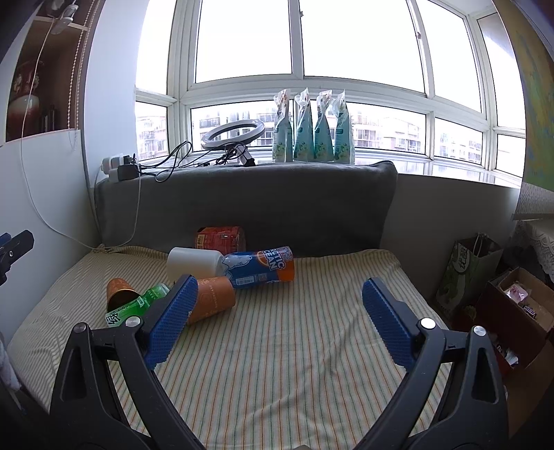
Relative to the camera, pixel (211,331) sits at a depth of 0.27 m.
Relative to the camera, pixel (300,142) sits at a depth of 0.59 m.
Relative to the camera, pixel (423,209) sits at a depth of 0.45 m.
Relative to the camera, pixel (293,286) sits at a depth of 0.37 m.
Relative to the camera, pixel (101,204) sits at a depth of 0.47 m.
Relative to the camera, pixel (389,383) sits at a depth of 0.17 m.
